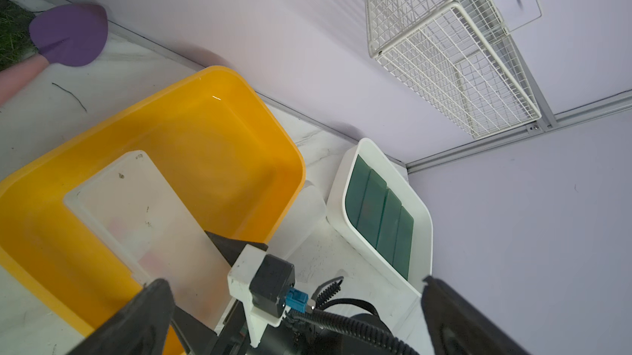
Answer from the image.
In the left-right direction, the ribbed black hose located at 334,320 is displaced from the claw by 24 mm to the right.
The fingertips would draw level with the ribbed black hose located at 334,320 after a forward move of 50 mm.
